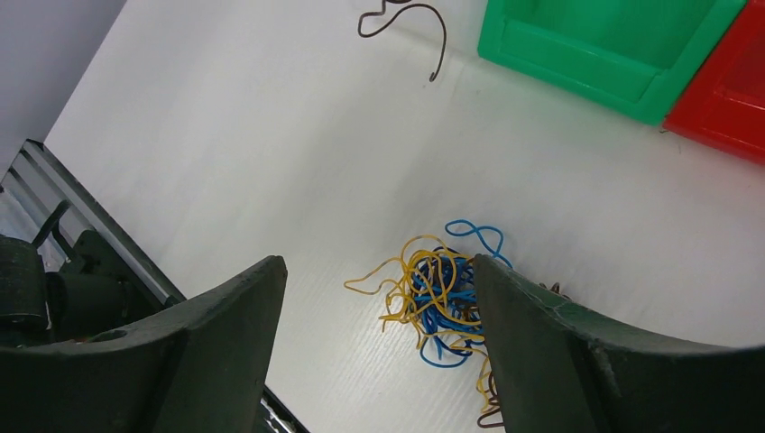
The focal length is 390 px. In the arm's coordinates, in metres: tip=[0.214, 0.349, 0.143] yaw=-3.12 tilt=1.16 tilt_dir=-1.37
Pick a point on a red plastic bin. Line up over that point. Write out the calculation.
Red plastic bin: pixel (715, 116)
Spot straight below the gripper: (431, 279)
Gap right in the picture ≈ 0.148 m
Gap up in the picture ≈ 0.079 m
Picture right, in the arm's axes = (cos(yaw), sin(yaw)) = (cos(-3.12), sin(-3.12)) = (-1.000, -0.022)
Picture up, in the arm's axes = (-sin(yaw), cos(yaw)) = (0.022, -1.000)
Move = gap right × picture right + gap up × picture up = 0.148 × (-1.000, -0.022) + 0.079 × (0.022, -1.000) = (-0.146, -0.082) m
Goal = tip + move = (0.214, 0.349) + (-0.146, -0.082) = (0.068, 0.267) m
Distance to move = √((-0.146)² + (-0.082)²) = 0.167 m
Lined up already (within 0.02 m)? 0.167 ≥ 0.02, so no
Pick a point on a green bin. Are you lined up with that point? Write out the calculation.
Green bin: pixel (617, 42)
Spot straight below the gripper: (431, 279)
Gap right in the picture ≈ 0.119 m
Gap up in the picture ≈ 0.157 m
Picture right, in the arm's axes = (cos(yaw), sin(yaw)) = (cos(-3.12), sin(-3.12)) = (-1.000, -0.022)
Picture up, in the arm's axes = (-sin(yaw), cos(yaw)) = (0.022, -1.000)
Move = gap right × picture right + gap up × picture up = 0.119 × (-1.000, -0.022) + 0.157 × (0.022, -1.000) = (-0.116, -0.160) m
Goal = tip + move = (0.214, 0.349) + (-0.116, -0.160) = (0.098, 0.189) m
Distance to move = √((-0.116)² + (-0.160)²) = 0.198 m
Lined up (within 0.02 m)? 0.198 ≥ 0.02, so no
